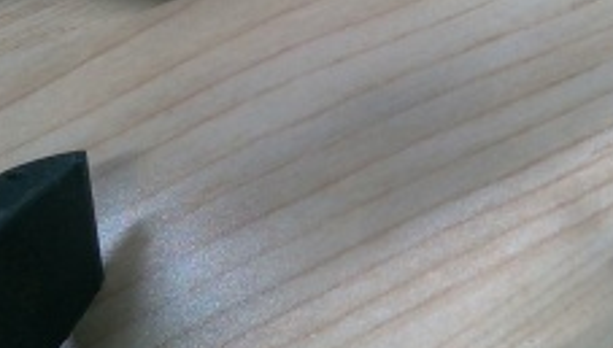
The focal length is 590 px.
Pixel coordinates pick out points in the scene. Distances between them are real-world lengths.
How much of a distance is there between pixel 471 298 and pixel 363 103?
1.98 inches

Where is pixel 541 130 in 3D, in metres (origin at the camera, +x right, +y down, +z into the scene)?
(0.053, -0.010, 0.132)

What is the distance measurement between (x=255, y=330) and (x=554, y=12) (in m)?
0.110

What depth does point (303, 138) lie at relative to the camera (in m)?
0.134

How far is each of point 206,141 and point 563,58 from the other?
8.9 centimetres

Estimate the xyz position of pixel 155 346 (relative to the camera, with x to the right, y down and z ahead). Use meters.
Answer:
(-0.028, 0.032, 0.111)

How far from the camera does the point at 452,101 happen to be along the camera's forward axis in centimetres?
13.8

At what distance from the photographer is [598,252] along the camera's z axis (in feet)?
0.389

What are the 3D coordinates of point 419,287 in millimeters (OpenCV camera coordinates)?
(22, 22, 116)

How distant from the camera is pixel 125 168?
12.5cm

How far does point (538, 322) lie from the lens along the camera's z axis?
0.369 ft

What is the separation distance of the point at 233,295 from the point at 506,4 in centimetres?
10.2

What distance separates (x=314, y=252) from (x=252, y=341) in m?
0.021

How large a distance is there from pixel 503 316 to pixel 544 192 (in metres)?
0.029

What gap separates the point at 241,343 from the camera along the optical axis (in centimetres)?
11.3

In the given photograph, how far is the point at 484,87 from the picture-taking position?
14.0 centimetres

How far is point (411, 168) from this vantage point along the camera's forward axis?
0.426 feet

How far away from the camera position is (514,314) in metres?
0.113
